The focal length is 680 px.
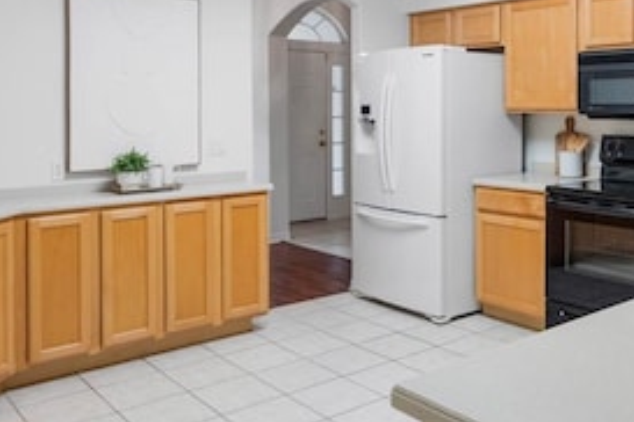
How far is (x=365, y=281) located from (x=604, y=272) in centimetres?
167

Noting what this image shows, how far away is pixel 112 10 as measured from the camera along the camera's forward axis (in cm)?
378

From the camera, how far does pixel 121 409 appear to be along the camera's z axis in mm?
3297

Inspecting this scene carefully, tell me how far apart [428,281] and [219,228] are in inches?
52.4

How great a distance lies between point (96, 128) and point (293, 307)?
1766 mm

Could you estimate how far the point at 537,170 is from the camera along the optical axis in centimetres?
462

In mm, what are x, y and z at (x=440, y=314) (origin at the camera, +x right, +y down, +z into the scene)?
(772, 612, 4254)

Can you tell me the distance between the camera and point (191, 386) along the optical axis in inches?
138

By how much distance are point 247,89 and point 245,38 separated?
12.8 inches

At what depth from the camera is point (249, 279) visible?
4.10 meters

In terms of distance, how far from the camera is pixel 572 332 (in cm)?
140

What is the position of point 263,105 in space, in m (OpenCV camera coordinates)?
(-0.47, -0.99, 6.27)

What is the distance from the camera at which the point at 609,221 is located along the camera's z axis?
3515mm

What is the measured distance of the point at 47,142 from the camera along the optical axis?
372 centimetres

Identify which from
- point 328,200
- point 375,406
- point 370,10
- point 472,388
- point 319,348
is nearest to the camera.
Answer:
point 472,388

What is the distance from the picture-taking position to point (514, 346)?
135 centimetres

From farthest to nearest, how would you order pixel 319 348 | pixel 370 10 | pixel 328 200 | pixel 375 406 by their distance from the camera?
pixel 328 200, pixel 370 10, pixel 319 348, pixel 375 406

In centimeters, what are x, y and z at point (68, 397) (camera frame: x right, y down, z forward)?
(-112, 83, 345)

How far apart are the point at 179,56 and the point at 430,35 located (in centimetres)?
185

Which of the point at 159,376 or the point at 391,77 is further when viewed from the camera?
the point at 391,77

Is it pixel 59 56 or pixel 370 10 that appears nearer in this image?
pixel 59 56

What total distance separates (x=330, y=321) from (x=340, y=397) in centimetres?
112

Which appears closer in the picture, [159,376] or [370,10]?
[159,376]
